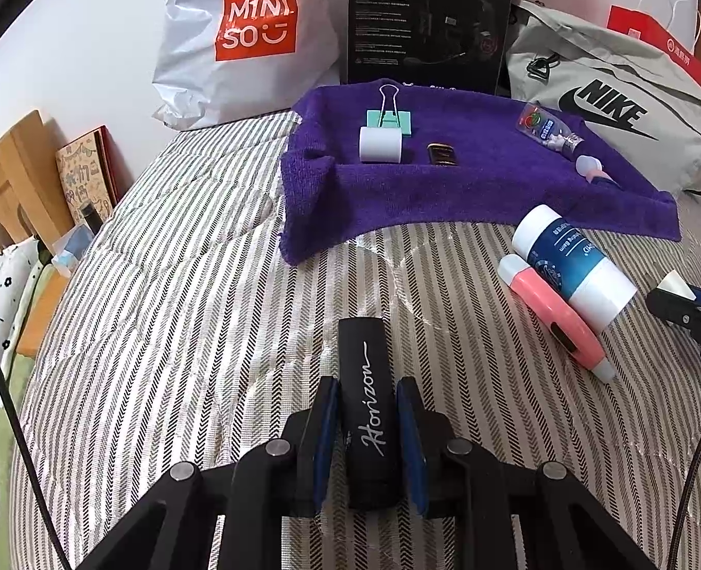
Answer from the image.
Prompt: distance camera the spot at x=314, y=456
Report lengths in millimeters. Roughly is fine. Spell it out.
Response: Seventy-two millimetres.

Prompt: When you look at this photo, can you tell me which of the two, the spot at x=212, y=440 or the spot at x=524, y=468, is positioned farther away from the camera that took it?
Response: The spot at x=212, y=440.

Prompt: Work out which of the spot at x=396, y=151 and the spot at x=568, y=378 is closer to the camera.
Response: The spot at x=568, y=378.

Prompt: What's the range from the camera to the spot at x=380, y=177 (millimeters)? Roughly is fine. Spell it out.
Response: One hundred sixty-seven millimetres.

